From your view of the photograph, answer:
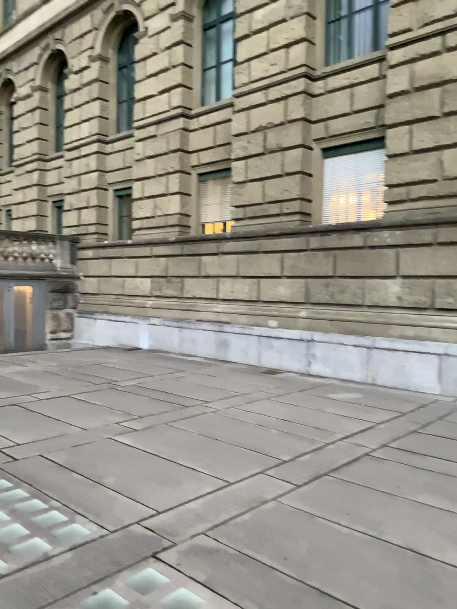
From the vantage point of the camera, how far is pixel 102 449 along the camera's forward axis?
4641mm

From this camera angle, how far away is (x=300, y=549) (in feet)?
9.86

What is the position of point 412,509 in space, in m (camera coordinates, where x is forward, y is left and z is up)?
(3.60, -1.31, -1.50)

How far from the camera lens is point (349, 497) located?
378 cm

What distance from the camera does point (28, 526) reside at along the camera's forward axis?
320 cm

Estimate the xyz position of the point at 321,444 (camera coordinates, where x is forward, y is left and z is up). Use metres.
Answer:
(4.92, -0.91, -1.43)

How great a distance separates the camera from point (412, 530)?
10.7 ft

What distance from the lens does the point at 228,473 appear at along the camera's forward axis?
4.21 metres

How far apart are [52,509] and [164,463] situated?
1.12 m

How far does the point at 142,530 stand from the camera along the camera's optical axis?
320cm

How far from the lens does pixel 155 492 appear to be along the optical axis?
12.4ft

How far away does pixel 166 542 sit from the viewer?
3053 mm

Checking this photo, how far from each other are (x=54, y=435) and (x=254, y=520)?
8.17 feet

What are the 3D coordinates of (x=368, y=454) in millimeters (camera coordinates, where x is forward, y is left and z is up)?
(4688, -1311, -1453)
